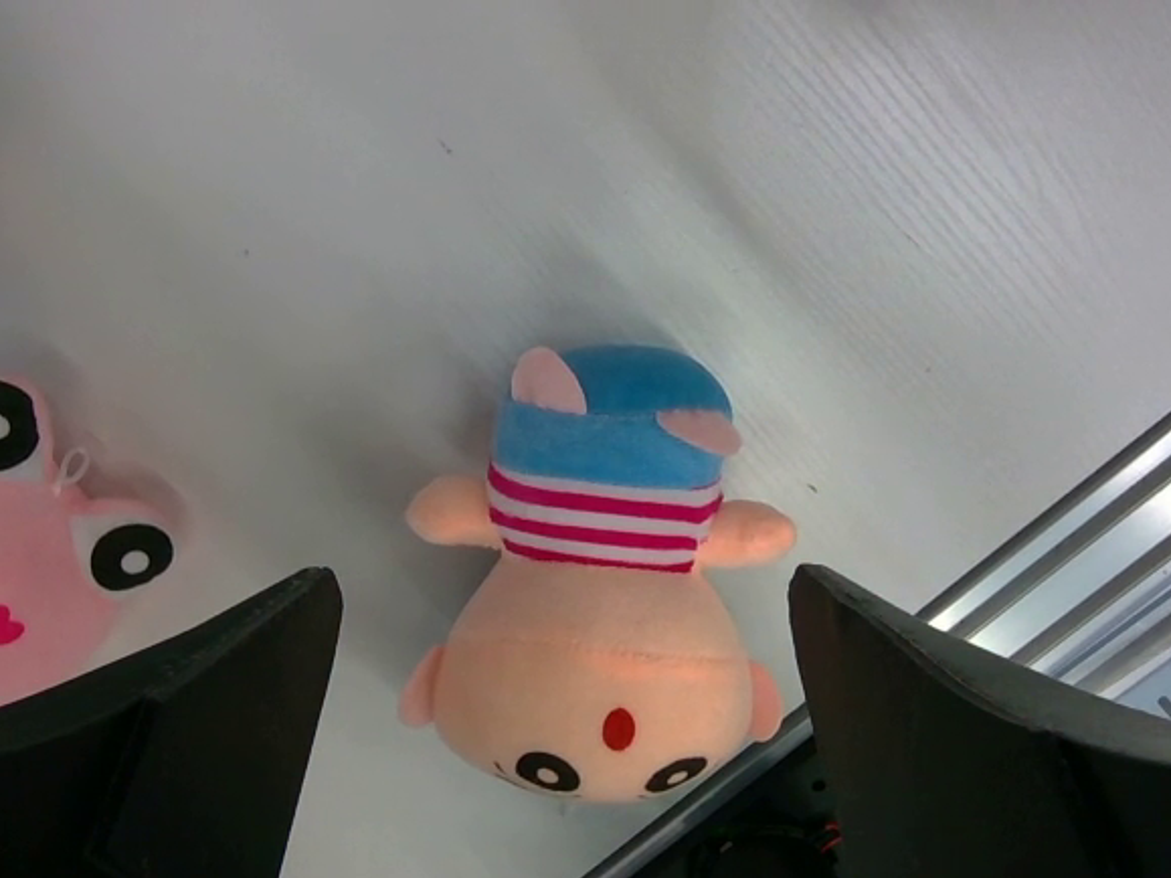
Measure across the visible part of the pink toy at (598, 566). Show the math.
Physical size: about 15.2 cm
Edge pixels: (591, 800), (606, 347)
Apparent size = sqrt((606 - 591)^2 + (800 - 347)^2) = 453 px
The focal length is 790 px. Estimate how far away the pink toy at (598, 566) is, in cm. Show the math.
Depth = focal length * physical size / apparent size = 790 * 15.2 / 453 = 26.5 cm
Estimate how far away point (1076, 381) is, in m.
0.31
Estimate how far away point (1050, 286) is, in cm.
30.2
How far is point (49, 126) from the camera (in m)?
0.28
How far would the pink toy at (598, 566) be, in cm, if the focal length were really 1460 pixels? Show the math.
Depth = focal length * physical size / apparent size = 1460 * 15.2 / 453 = 49.0 cm
